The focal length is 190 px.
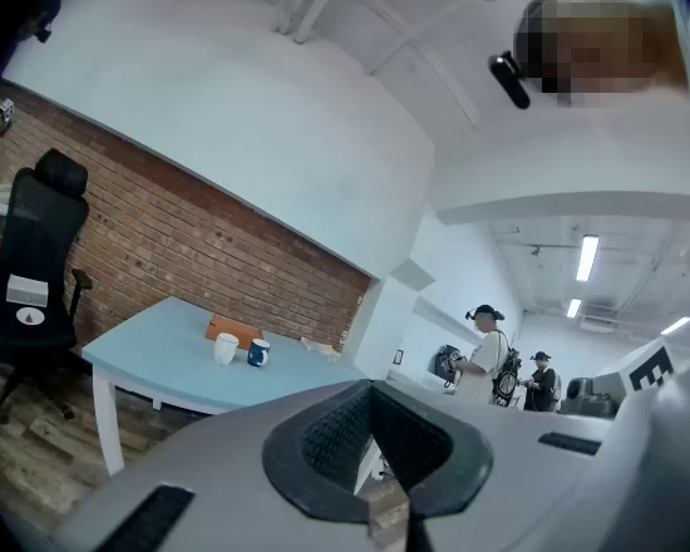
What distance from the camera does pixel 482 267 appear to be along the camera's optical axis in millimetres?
2315

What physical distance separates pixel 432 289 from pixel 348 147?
1436 mm

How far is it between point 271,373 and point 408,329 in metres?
1.51

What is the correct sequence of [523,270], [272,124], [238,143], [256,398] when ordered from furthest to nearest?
1. [523,270]
2. [272,124]
3. [238,143]
4. [256,398]

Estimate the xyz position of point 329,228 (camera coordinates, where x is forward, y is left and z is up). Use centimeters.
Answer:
(122.3, 10.3, 30.5)

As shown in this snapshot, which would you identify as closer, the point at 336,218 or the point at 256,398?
the point at 256,398

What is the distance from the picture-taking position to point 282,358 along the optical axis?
0.86 meters

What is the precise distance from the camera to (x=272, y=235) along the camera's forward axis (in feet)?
3.90

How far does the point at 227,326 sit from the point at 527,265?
418.0 centimetres

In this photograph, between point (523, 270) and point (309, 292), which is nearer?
point (309, 292)

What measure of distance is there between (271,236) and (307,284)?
39.8 centimetres

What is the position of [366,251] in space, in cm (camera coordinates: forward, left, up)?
(136.9, -15.8, 17.9)

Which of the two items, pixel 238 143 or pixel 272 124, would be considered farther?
pixel 272 124

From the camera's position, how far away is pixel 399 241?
1.47 meters

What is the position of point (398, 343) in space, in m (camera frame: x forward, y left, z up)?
(1.498, -0.446, -0.568)

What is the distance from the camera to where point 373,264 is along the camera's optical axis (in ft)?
4.60

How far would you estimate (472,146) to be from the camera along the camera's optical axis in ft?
4.56

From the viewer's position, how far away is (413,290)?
1.56 meters

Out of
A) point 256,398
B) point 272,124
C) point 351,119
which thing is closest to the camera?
point 256,398

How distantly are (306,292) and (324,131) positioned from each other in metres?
1.13

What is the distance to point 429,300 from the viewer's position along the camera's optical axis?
1.73 metres

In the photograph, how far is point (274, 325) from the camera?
1.22 m

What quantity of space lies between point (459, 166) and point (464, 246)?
0.98 meters
